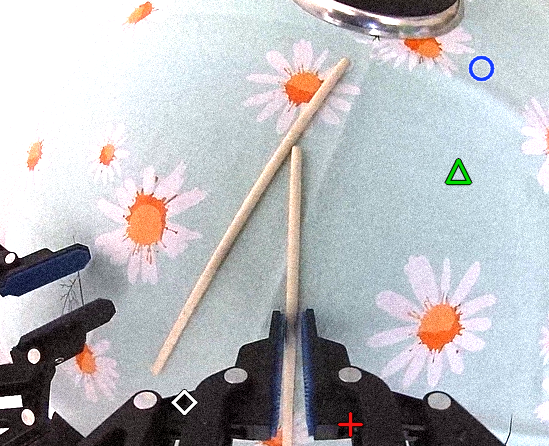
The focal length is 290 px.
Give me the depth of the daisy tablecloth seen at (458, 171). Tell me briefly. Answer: Somewhere near 5 inches.
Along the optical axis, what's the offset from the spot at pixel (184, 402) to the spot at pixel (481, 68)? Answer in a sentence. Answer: It's 2 inches deeper.
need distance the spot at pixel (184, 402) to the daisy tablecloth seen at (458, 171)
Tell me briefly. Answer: Looks like 6 inches.
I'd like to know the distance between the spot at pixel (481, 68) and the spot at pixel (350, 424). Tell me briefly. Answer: Somewhere around 7 inches.
